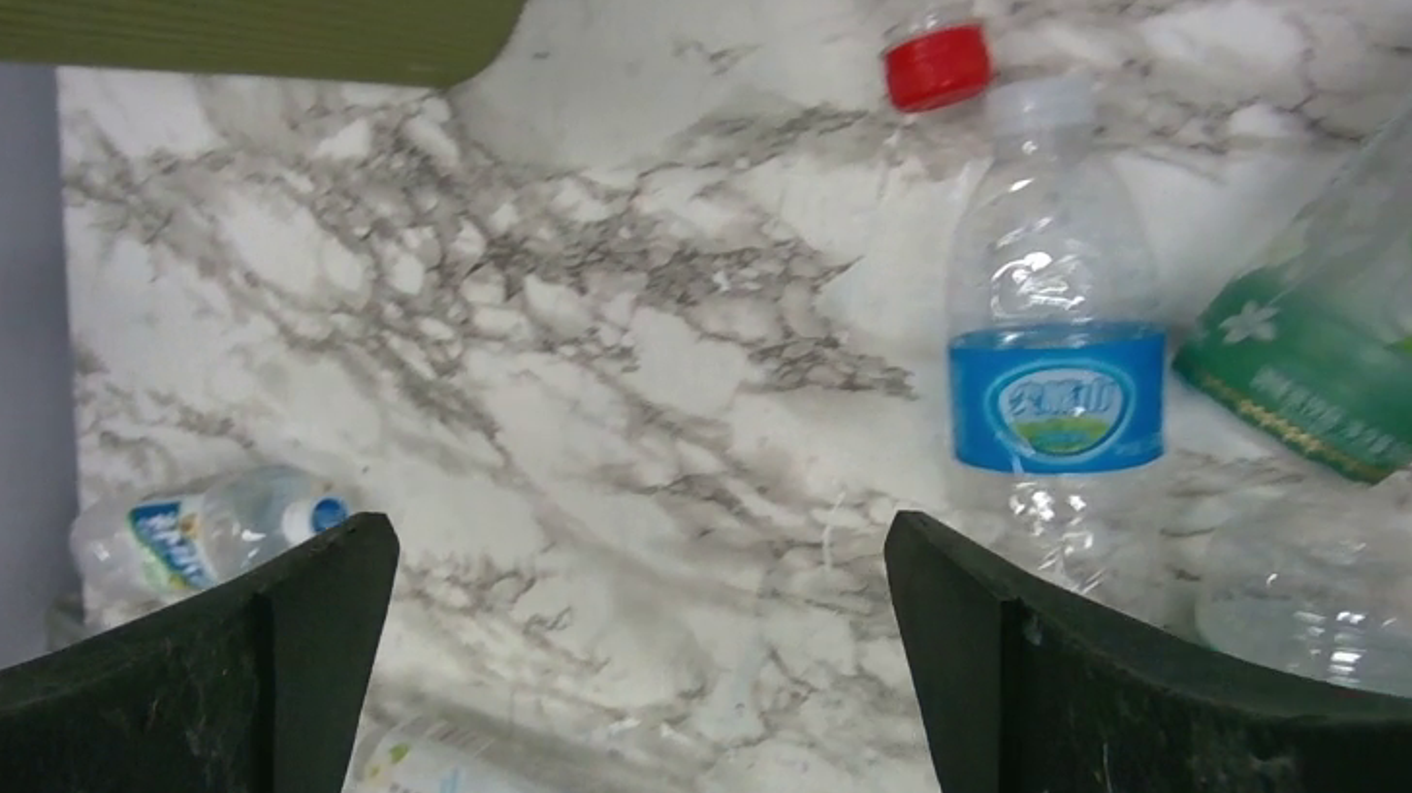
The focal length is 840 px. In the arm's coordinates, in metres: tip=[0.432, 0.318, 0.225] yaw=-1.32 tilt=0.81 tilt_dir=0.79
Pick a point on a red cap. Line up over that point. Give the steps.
Red cap: pixel (937, 64)
Spot straight below the gripper: (902, 373)
Offset right in the image: about 0.017 m
Offset up in the image: about 0.103 m
Image right, in the arm's axes = (cos(yaw), sin(yaw)) = (cos(-1.32), sin(-1.32)) = (0.248, -0.969)
Image up, in the arm's axes = (-sin(yaw), cos(yaw)) = (0.969, 0.248)
Move = offset right * image right + offset up * image up = 0.017 * (0.248, -0.969) + 0.103 * (0.969, 0.248) = (0.104, 0.009) m
Goal = tip + move = (0.432, 0.318) + (0.104, 0.009) = (0.536, 0.327) m
Length of the move = sqrt(0.104^2 + 0.009^2) = 0.104 m
Lined up already (within 0.02 m)? 0.104 >= 0.02, so no
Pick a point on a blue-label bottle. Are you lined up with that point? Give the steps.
Blue-label bottle: pixel (1058, 390)
Spot straight below the gripper: (902, 373)
Offset right in the image: about 0.059 m
Offset up in the image: about 0.006 m, after correcting for the viewing angle (in raw pixels, the point is below the landing spot)
Image right, in the arm's axes = (cos(yaw), sin(yaw)) = (cos(-1.32), sin(-1.32)) = (0.248, -0.969)
Image up, in the arm's axes = (-sin(yaw), cos(yaw)) = (0.969, 0.248)
Move = offset right * image right + offset up * image up = 0.059 * (0.248, -0.969) + 0.006 * (0.969, 0.248) = (0.020, -0.056) m
Goal = tip + move = (0.432, 0.318) + (0.020, -0.056) = (0.452, 0.262) m
Length of the move = sqrt(0.020^2 + (-0.056)^2) = 0.059 m
Lined up (within 0.02 m)? 0.059 >= 0.02, so no
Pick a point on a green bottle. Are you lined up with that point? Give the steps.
Green bottle: pixel (1378, 342)
Spot straight below the gripper: (902, 373)
Offset right in the image: about 0.131 m
Offset up in the image: about 0.025 m
Image right, in the arm's axes = (cos(yaw), sin(yaw)) = (cos(-1.32), sin(-1.32)) = (0.248, -0.969)
Image up, in the arm's axes = (-sin(yaw), cos(yaw)) = (0.969, 0.248)
Move = offset right * image right + offset up * image up = 0.131 * (0.248, -0.969) + 0.025 * (0.969, 0.248) = (0.057, -0.121) m
Goal = tip + move = (0.432, 0.318) + (0.057, -0.121) = (0.489, 0.197) m
Length of the move = sqrt(0.057^2 + (-0.121)^2) = 0.134 m
Lined up (within 0.02 m)? 0.134 >= 0.02, so no
